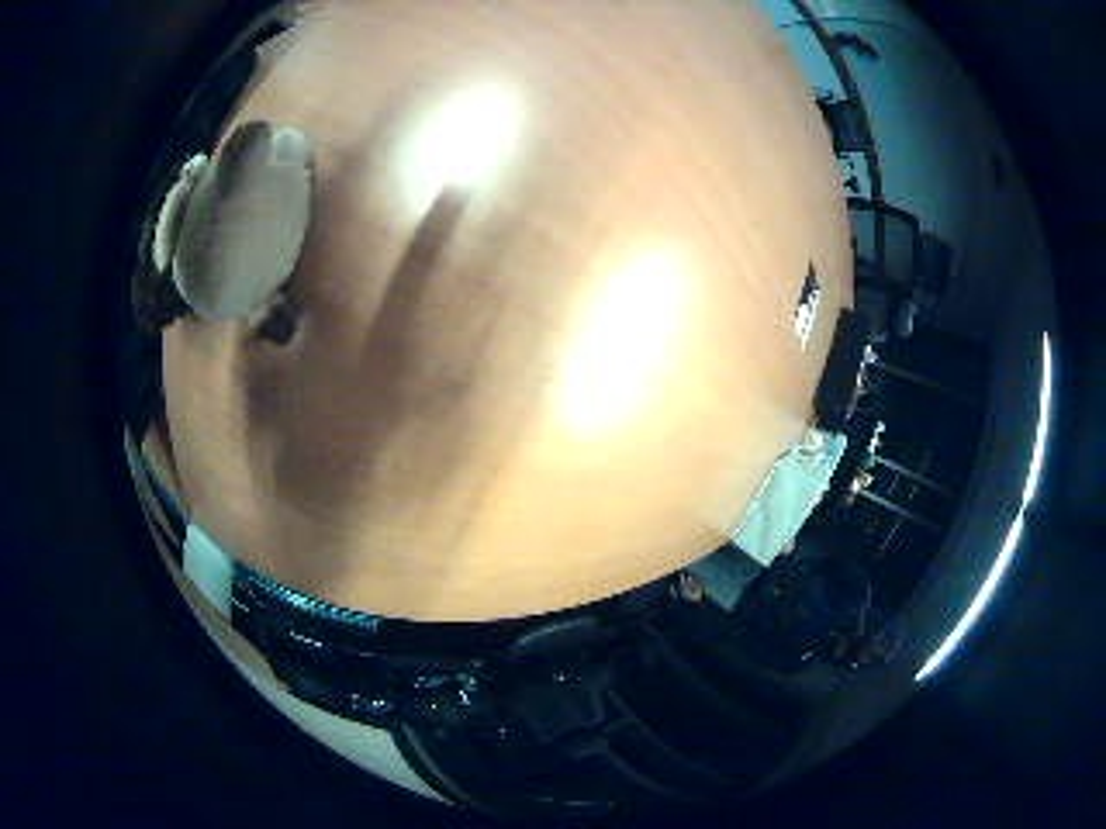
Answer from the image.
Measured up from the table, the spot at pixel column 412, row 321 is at 0.0 cm.
